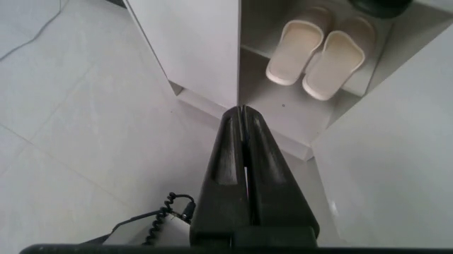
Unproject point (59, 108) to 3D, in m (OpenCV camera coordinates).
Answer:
(-0.532, -0.054, 0.737)

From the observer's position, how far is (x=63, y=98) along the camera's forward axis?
74.9 centimetres

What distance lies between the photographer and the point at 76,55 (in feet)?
2.665

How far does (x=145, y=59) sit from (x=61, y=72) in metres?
0.305

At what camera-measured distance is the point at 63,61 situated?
811mm

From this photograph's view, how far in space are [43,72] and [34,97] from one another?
97 millimetres

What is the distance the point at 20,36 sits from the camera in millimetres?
884

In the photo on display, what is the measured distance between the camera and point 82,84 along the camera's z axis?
2.496 ft

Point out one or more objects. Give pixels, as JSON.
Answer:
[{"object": "floor", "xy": [92, 141]}]

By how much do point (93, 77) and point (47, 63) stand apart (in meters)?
0.215

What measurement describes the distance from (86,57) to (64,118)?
233 millimetres

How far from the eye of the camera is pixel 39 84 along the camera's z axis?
78.9cm

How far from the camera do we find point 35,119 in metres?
0.742

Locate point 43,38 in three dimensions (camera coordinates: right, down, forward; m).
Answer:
(-0.690, -0.331, 0.865)

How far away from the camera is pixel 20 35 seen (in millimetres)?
885
